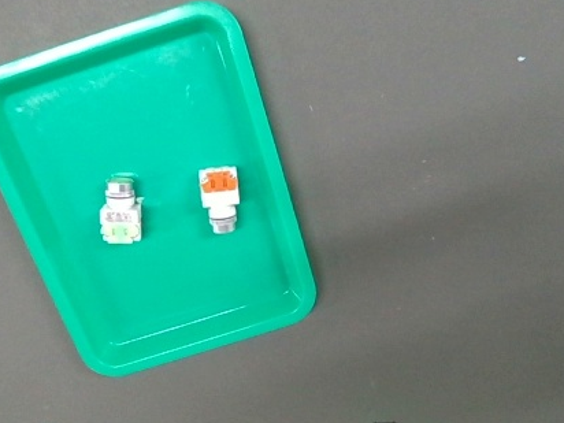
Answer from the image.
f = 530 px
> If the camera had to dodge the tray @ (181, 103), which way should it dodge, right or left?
right
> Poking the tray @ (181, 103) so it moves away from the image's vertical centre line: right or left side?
right
